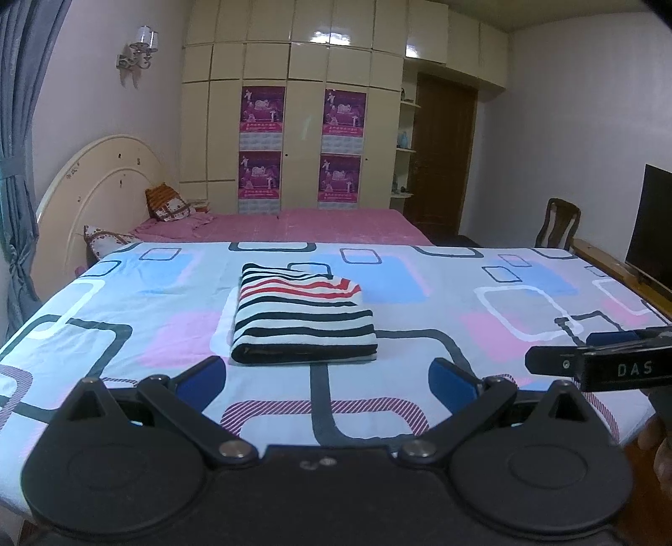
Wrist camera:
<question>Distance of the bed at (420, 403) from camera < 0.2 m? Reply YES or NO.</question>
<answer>NO</answer>
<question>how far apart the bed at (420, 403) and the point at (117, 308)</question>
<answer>0.57 m</answer>
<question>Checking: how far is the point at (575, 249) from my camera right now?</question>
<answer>1.82 m</answer>
